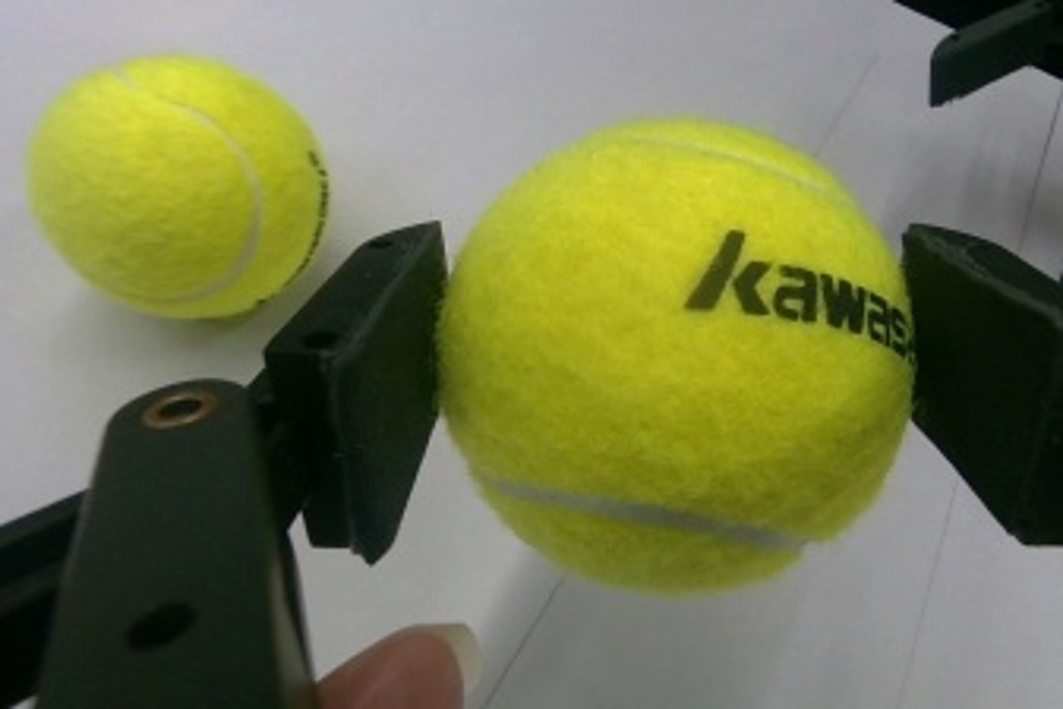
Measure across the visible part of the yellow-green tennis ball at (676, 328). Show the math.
True size ≈ 5.4 cm
Edges: (676, 121), (676, 590)
Size in the image = 590 - 121 = 469 px
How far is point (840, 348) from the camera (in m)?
0.068
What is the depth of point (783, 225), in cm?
6.9
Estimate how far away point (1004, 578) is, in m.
0.204
